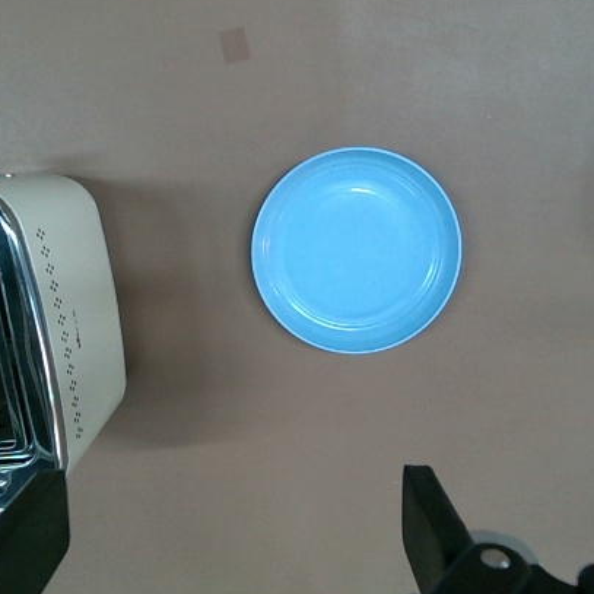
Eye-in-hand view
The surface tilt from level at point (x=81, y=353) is 89 degrees.
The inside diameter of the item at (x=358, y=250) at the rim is 18.4 centimetres.
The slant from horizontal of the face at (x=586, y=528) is 0 degrees.
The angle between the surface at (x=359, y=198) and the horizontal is 3 degrees.
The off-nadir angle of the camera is 13 degrees.
